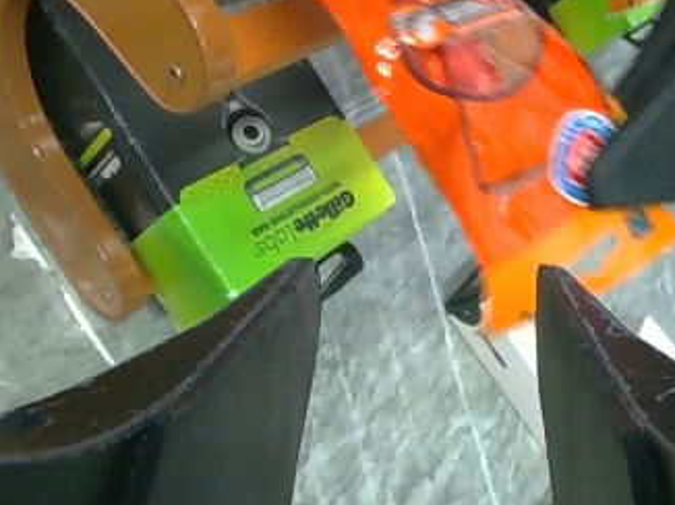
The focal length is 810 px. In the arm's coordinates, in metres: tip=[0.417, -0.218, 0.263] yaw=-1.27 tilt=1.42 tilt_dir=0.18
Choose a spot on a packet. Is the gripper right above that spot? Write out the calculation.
Packet: at (444, 54)
Spot straight below the gripper: (68, 457)
Gap right in the image ≈ 0.017 m
Gap up in the image ≈ 0.071 m
Image right, in the arm's axes = (cos(yaw), sin(yaw)) = (cos(-1.27), sin(-1.27)) = (0.296, -0.955)
Image up, in the arm's axes = (-sin(yaw), cos(yaw)) = (0.955, 0.296)
Move = gap right × image right + gap up × image up = 0.017 × (0.296, -0.955) + 0.071 × (0.955, 0.296) = (0.073, 0.005) m
New position = tip + move = (0.417, -0.218) + (0.073, 0.005) = (0.490, -0.213) m
Length of the move = √(0.073² + 0.005²) = 0.073 m
Lined up (within 0.02 m)? 0.073 ≥ 0.02, so no
